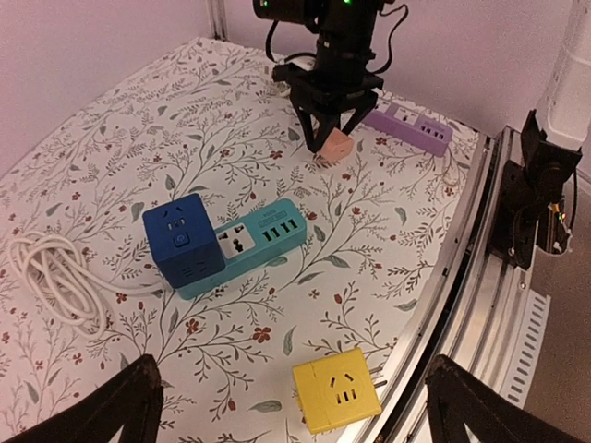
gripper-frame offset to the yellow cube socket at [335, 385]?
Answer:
Right by 1.3 in, down by 4.9 in, forward by 3.2 in.
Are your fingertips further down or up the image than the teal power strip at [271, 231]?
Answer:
Down.
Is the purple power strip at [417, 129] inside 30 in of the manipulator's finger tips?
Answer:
Yes.
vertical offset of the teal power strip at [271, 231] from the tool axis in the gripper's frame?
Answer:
Down by 2.7 in.
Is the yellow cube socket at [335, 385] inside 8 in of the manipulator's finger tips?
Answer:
Yes.
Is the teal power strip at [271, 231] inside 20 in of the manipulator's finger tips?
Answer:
Yes.
